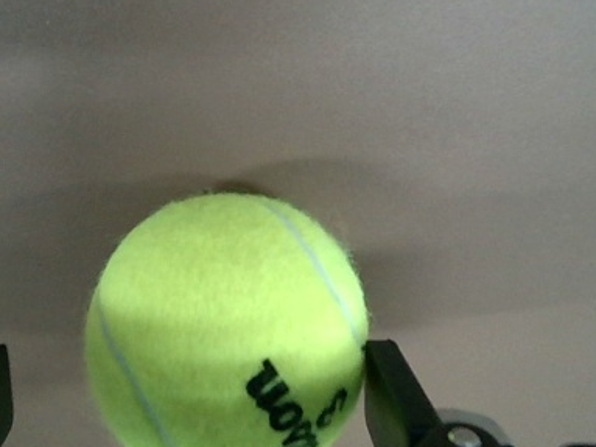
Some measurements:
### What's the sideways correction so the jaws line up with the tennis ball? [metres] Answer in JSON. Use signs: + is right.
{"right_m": 0.011}

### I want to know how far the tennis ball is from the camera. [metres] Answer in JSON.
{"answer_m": 0.125}

